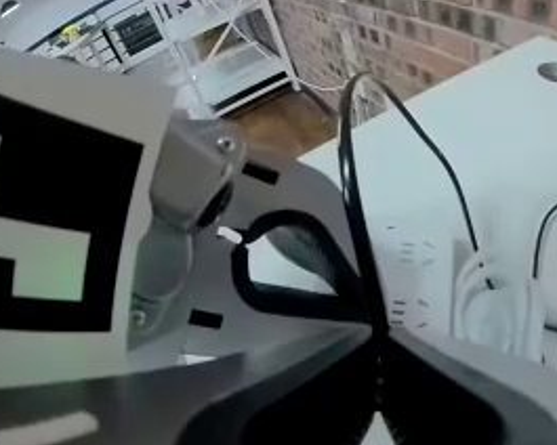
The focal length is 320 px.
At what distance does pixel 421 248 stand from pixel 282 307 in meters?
0.105

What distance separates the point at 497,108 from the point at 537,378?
1.070 ft

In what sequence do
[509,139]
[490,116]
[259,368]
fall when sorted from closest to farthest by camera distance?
[259,368]
[509,139]
[490,116]

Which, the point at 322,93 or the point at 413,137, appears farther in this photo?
the point at 322,93

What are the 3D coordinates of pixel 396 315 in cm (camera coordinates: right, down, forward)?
(6.6, 5.7, 17.6)

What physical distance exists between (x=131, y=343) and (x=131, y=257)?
0.043 meters

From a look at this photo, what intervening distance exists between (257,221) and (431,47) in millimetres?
706

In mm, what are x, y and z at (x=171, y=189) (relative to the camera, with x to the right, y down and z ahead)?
(-31, -9, 95)

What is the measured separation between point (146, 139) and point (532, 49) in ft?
1.655

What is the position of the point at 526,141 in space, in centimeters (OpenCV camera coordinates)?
(23.6, -7.5, 23.7)

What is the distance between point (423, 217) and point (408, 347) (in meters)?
0.175

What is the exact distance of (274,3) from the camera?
60.98 inches

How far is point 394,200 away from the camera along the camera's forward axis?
26.5 centimetres

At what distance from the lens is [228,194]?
0.373ft

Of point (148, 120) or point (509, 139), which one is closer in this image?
point (148, 120)

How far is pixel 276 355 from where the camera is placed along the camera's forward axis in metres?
0.093

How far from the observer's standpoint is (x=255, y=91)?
1.954 m

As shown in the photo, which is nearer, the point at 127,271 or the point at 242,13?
the point at 127,271

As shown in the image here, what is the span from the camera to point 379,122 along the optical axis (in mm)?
337

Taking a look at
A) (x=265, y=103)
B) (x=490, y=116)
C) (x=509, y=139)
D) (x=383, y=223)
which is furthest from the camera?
(x=265, y=103)

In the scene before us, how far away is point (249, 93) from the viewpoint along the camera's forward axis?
1948 mm

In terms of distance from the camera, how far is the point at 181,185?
95 mm

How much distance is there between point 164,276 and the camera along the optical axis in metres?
0.111
